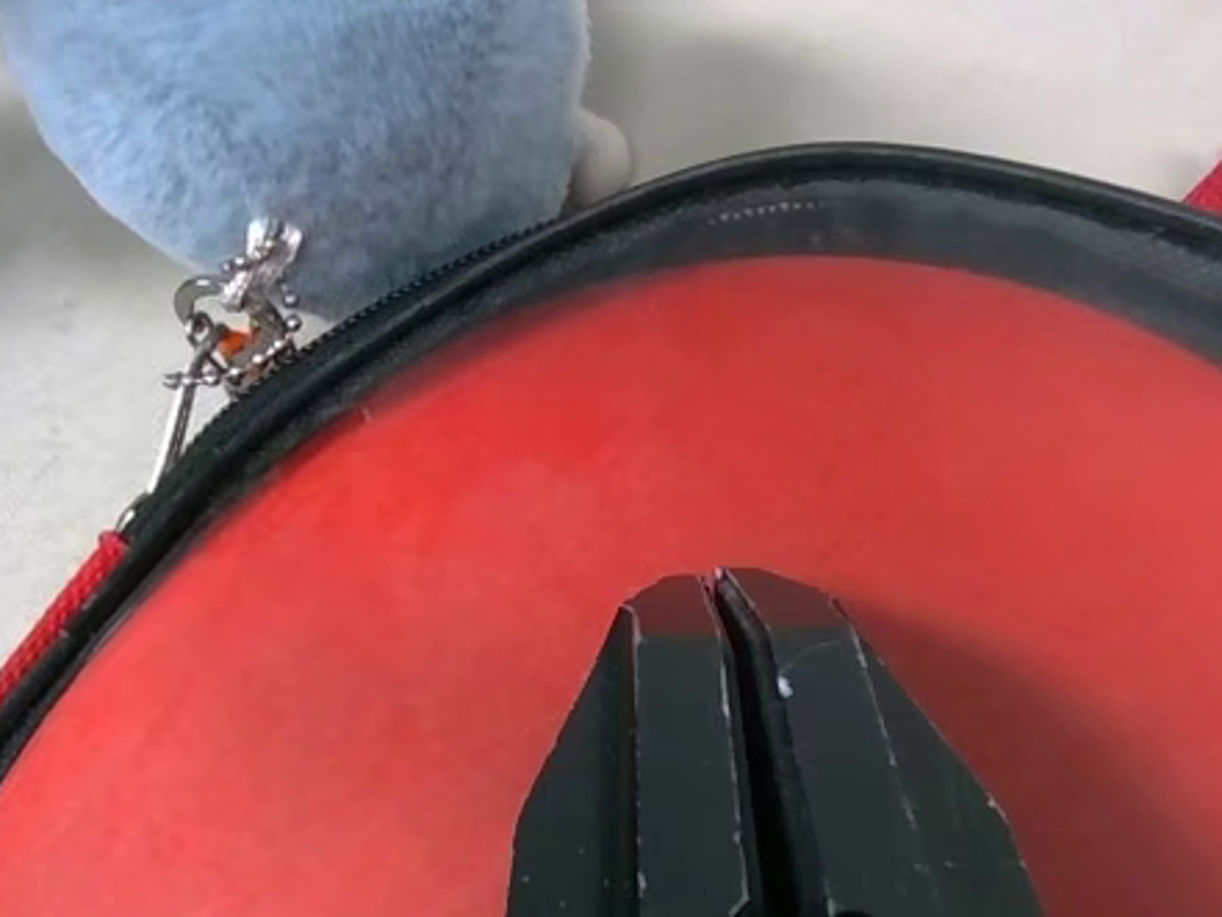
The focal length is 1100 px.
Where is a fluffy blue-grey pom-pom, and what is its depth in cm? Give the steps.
Location: (306, 29)
Edges: (18, 77), (583, 77)
Span in the image = 583 - 18 = 565 px
Physical span ~ 6.5 cm
Depth = focal length * physical span / span in the image = 1100 * 6.5 / 565 = 12.7 cm
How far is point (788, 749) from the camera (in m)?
0.070
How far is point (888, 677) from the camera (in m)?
0.075
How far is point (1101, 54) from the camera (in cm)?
16.4
